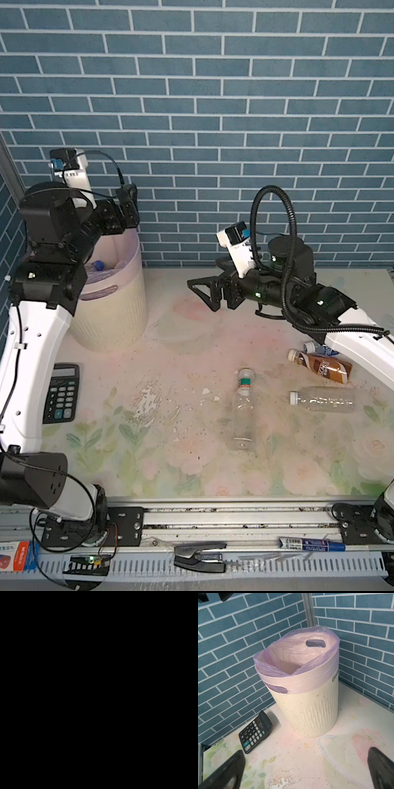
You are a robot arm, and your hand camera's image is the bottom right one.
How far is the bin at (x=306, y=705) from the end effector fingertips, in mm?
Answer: 267
